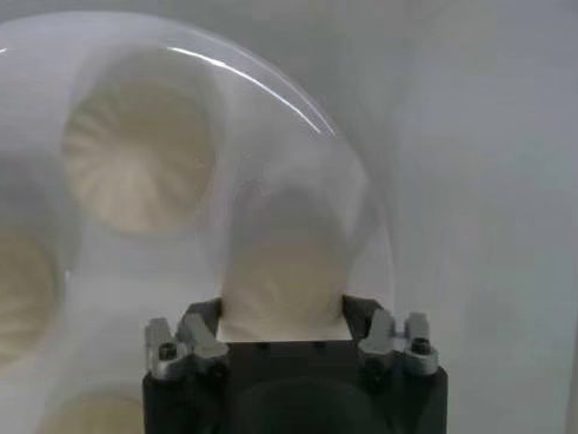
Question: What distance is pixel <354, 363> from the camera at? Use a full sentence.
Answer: Along the camera's viewing axis, pixel <354, 363> is 15.6 cm out.

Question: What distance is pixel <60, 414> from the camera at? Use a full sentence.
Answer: Along the camera's viewing axis, pixel <60, 414> is 21.8 cm out.

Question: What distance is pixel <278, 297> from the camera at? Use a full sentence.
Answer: Along the camera's viewing axis, pixel <278, 297> is 22.8 cm out.

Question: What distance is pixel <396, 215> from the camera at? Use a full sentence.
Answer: Along the camera's viewing axis, pixel <396, 215> is 27.9 cm out.

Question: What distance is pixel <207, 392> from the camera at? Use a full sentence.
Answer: Along the camera's viewing axis, pixel <207, 392> is 13.8 cm out.

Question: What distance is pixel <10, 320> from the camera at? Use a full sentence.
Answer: Along the camera's viewing axis, pixel <10, 320> is 18.5 cm out.

